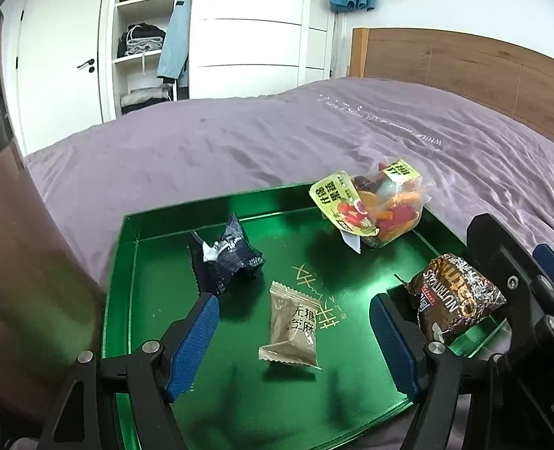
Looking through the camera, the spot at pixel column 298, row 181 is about three hundred millimetres away.
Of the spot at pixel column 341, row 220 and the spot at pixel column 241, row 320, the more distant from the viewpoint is the spot at pixel column 341, row 220.
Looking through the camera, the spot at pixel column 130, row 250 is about two hundred three millimetres away.
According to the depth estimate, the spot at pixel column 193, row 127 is five hundred five millimetres from the camera.
